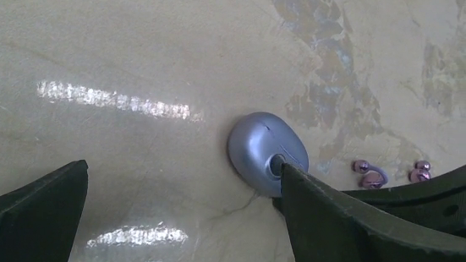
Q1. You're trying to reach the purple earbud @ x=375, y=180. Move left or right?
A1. right

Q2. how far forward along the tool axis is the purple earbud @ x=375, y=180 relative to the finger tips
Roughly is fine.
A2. 3 in

